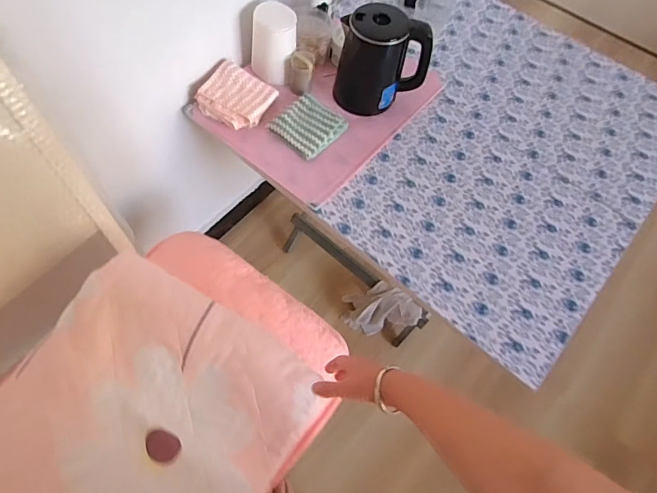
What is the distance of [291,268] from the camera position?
4.653 ft

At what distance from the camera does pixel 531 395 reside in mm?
1496

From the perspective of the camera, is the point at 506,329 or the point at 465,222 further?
the point at 465,222

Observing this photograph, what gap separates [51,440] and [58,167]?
37.1 cm

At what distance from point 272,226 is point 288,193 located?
0.633m

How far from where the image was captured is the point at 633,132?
1.039 m

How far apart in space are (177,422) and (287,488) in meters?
0.640

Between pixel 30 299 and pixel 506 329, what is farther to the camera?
pixel 30 299

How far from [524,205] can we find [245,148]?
551 mm

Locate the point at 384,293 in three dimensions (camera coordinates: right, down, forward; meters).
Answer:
(0.154, 0.131, 1.250)

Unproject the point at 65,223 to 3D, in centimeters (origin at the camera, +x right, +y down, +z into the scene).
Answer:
(-42.0, -3.7, 65.9)

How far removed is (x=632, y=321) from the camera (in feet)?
5.282

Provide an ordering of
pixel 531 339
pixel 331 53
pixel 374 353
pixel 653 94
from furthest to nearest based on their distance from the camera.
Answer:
1. pixel 374 353
2. pixel 653 94
3. pixel 331 53
4. pixel 531 339

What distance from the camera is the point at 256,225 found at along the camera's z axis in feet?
4.741

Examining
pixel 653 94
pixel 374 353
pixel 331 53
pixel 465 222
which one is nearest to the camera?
pixel 465 222

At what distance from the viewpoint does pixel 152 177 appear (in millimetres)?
1100

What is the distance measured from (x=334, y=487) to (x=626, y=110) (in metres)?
1.153

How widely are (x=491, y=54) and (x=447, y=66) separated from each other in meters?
0.137

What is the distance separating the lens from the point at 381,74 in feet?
2.869

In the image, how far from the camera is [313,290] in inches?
55.08

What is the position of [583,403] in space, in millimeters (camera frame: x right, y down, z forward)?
(843, 522, 1546)

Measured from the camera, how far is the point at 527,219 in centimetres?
86.3

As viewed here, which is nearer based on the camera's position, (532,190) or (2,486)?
(2,486)
